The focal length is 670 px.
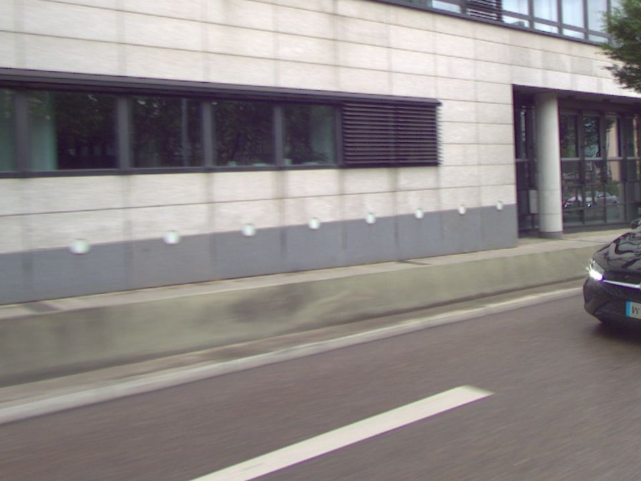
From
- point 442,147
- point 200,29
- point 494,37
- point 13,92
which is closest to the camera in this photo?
point 13,92

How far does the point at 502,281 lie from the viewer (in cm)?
840

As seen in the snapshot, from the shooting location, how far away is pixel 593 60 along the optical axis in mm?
19338

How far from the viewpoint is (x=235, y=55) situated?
1150 cm

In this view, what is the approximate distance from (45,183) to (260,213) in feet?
12.3

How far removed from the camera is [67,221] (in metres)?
9.85

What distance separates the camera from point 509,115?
16789 millimetres

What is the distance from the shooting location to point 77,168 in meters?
9.87

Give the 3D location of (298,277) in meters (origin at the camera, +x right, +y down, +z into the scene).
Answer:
(-0.37, 0.60, 11.53)

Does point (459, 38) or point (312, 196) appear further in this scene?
point (459, 38)

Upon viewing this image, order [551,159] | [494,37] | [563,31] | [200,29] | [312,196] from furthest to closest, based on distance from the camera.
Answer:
[551,159] > [563,31] > [494,37] > [312,196] > [200,29]

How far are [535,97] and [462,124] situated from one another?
16.7ft

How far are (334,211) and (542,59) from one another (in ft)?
27.4

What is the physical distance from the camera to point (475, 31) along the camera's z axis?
15.7m

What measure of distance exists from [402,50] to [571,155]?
381 inches

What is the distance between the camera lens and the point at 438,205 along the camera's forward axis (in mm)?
15114

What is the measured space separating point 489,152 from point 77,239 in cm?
1021

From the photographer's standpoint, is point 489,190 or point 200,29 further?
point 489,190

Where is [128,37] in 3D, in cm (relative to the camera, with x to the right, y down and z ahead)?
(-301, -306, 1025)

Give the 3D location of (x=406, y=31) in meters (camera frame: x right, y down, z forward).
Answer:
(1.88, -4.38, 14.25)

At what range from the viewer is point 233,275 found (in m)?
11.7

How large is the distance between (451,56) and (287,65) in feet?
15.9

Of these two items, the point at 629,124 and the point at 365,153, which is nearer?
the point at 365,153
